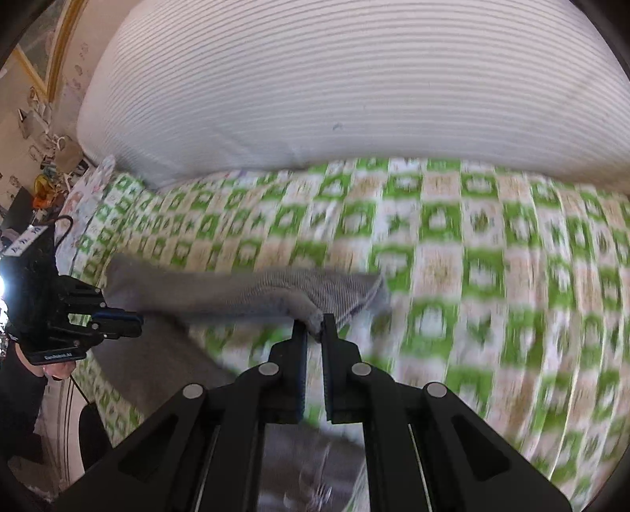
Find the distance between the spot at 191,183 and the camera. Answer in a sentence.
The spot at 191,183 has a depth from the camera of 415 millimetres.

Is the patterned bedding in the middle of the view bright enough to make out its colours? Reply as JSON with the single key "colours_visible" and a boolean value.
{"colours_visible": true}

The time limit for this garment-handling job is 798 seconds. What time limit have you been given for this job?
The time limit for this job is 798 seconds.

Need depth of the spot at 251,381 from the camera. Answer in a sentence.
From where the picture was taken, the spot at 251,381 is about 64 millimetres away.

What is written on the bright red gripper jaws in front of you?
The gripper jaws in front of me are black, not red, and I see no writing on them.

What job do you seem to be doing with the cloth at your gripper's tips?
I seem to be handling a grey garment on a bed, perhaps to fold or straighten it.

